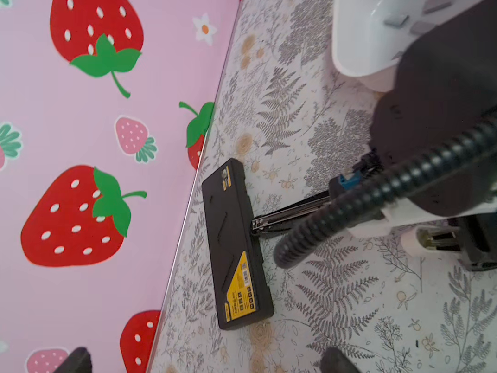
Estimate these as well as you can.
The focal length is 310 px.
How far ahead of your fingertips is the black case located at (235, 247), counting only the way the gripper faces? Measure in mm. Looking down the gripper's axis, the fingertips are behind the black case located at (235, 247) by 322 millimeters.
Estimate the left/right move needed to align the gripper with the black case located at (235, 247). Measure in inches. I need to move sideways to line up with the black case located at (235, 247), and the move is 1.8 inches right.
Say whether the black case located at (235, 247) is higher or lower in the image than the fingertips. In the image, the black case located at (235, 247) appears higher than the fingertips.
